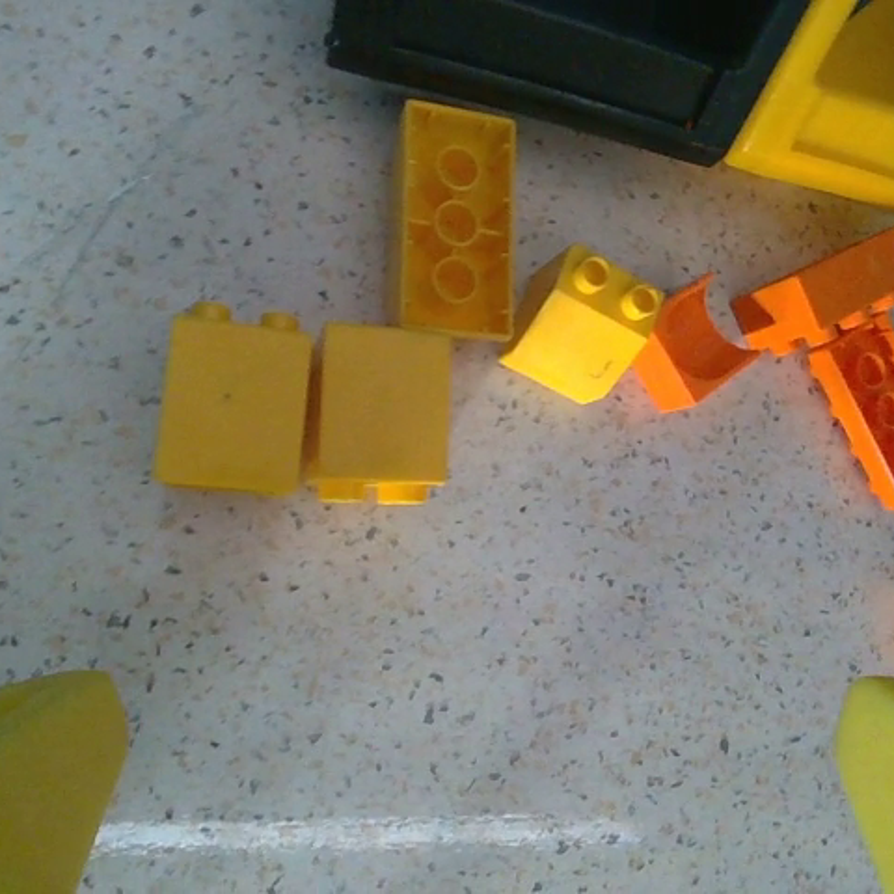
tcp to the yellow lego seen at x=233, y=399 along the approach axis, how far
A. 83 mm B. 26 mm C. 46 mm
-> A
Which way and how far, on each of its three axes, should the hand travel to reach the yellow brick seen at x=382, y=390?
A. 24 mm to the right, 5 mm up, 95 mm forward B. 24 mm to the left, 5 mm up, 95 mm forward
-> B
What is the separation between the fingertips and the yellow plastic bin seen at x=863, y=131?
A. 119 mm B. 217 mm C. 65 mm D. 396 mm
-> B
In the wrist cam, what up/down offset separates the end effector's pointing axis from the yellow lego seen at x=233, y=399? In mm, please.
-> 7 mm up
Please say if the yellow lego seen at x=233, y=399 is on the left or right of the tool.
A. left B. right
-> A
